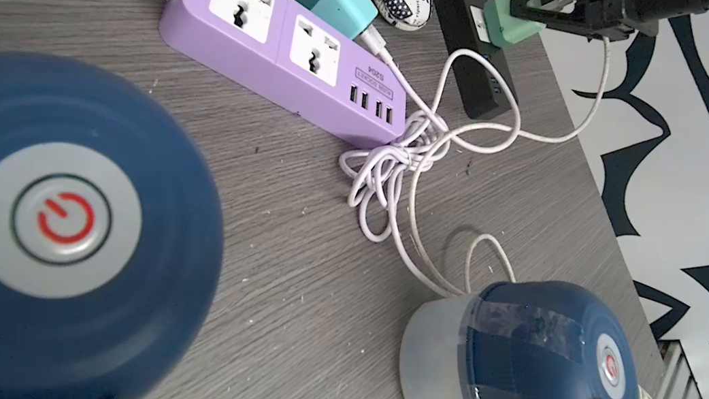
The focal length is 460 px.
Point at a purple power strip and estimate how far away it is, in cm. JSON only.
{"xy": [233, 21], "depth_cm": 24.2}
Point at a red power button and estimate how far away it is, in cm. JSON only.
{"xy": [70, 197], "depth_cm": 9.2}
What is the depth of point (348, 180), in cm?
30.7
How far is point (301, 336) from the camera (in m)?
0.251
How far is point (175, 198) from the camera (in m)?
0.110
